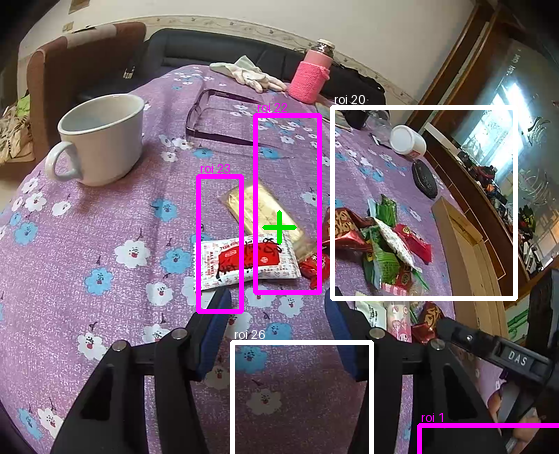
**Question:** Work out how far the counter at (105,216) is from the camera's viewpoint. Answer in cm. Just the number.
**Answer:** 13.3

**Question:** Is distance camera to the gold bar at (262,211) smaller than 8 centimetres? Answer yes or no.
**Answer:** No.

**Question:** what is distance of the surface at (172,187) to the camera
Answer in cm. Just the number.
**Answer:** 17.5

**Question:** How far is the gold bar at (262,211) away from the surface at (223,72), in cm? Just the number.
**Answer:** 50.5

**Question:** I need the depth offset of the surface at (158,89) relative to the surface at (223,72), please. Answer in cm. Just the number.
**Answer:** -15.8

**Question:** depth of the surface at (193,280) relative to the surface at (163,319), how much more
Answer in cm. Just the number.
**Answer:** 2.3

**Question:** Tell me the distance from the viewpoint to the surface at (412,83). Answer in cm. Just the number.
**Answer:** 124.8

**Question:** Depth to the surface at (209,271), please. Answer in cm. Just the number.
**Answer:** 14.0

